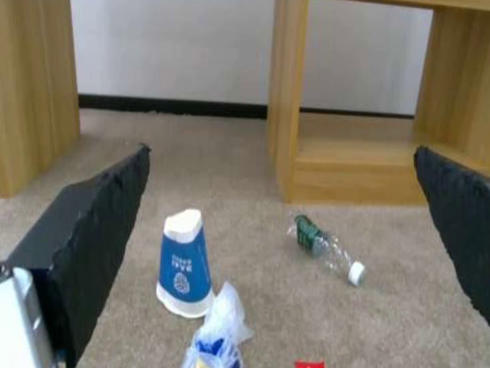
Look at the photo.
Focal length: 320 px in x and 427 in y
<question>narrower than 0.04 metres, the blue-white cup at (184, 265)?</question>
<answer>no</answer>
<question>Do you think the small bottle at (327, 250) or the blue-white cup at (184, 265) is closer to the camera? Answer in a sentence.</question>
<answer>Of the small bottle at (327, 250) and the blue-white cup at (184, 265), the one in front from the camera's view is the blue-white cup.</answer>
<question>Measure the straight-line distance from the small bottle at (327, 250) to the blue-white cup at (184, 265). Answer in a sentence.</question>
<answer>Going straight from the small bottle at (327, 250) to the blue-white cup at (184, 265) covers 0.287 metres.</answer>
